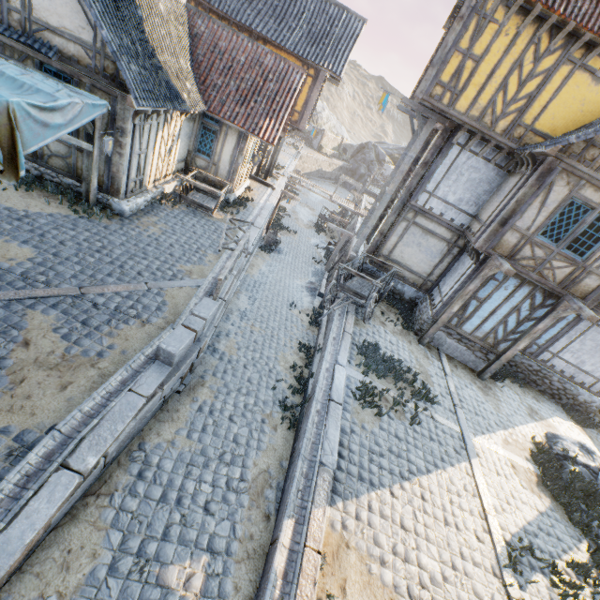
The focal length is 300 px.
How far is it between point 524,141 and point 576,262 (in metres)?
4.25

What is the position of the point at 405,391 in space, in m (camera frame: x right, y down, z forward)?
(3.15, 2.73, 8.97)

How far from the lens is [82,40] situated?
7.89m

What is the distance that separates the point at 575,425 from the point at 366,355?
32.1ft

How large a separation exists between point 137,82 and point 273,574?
36.3 ft

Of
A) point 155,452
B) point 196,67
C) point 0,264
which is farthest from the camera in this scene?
point 196,67

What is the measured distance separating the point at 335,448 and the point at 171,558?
329 cm

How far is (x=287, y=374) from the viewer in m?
9.30

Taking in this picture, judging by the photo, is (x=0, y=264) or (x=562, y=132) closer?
(x=0, y=264)

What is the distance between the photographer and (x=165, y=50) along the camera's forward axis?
10180mm

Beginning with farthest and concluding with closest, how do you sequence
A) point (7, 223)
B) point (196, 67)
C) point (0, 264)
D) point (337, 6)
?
point (337, 6), point (196, 67), point (7, 223), point (0, 264)

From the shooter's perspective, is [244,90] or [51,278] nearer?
[51,278]

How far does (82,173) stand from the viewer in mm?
9445

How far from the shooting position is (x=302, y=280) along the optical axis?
18.1m

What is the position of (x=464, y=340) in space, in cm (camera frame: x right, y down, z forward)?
(635, 157, 1159)

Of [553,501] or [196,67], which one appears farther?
[196,67]

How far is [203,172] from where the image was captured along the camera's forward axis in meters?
13.4

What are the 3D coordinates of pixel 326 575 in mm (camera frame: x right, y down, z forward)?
(408, 4199, 4578)

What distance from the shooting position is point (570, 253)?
9258mm

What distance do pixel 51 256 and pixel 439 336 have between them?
1259 centimetres

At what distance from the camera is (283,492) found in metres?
5.60

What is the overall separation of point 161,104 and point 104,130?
71.8 inches

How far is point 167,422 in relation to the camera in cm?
614
